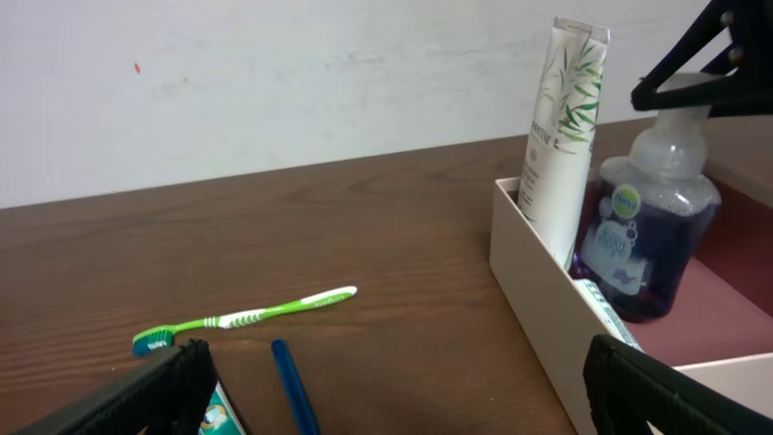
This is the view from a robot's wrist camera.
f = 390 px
**Question:** With the gripper at the image centre, which of its sides is less likely to bump the white plastic tube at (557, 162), right or left?
**Answer:** left

**Question:** Of the left or right border of the picture, which does the white plastic tube sit away from?
**Answer:** left

